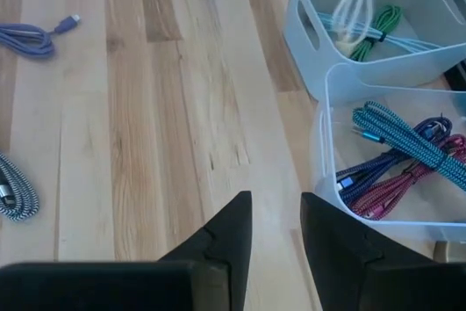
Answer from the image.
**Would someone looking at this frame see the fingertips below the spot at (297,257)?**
No.

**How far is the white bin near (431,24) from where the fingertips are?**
Around 372 millimetres, I'd say.

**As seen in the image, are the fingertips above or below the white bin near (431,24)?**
In the image, the fingertips are below the white bin near (431,24).

